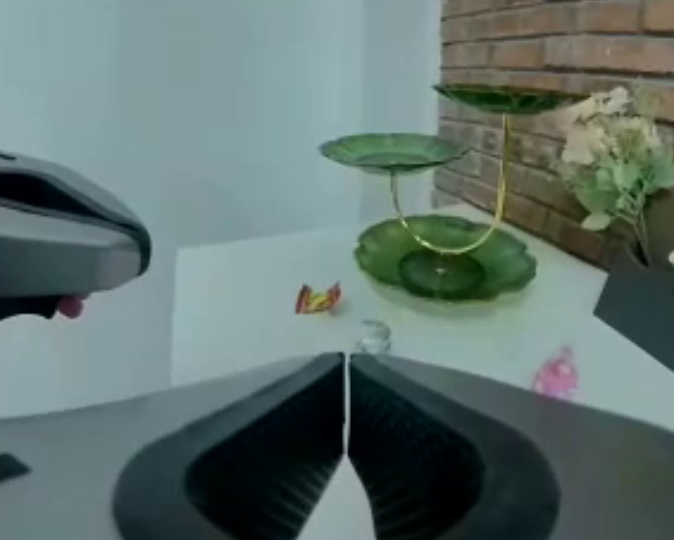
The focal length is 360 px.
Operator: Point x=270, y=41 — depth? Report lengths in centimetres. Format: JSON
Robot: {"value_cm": 70.3}
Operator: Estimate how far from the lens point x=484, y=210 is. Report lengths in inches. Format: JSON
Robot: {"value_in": 28.3}
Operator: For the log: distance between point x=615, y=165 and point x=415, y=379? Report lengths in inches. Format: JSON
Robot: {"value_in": 15.3}
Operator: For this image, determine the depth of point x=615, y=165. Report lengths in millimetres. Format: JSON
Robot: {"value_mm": 325}
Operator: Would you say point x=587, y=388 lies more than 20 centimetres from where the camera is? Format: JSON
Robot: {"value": true}
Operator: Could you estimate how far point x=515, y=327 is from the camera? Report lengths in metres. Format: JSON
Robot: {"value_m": 0.410}
